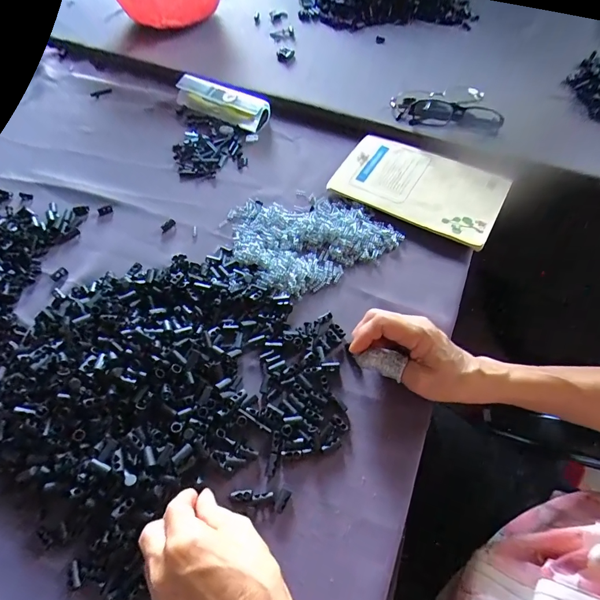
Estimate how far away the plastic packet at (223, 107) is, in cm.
57.3
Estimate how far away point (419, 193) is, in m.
0.467
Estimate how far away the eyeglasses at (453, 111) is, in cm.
52.2
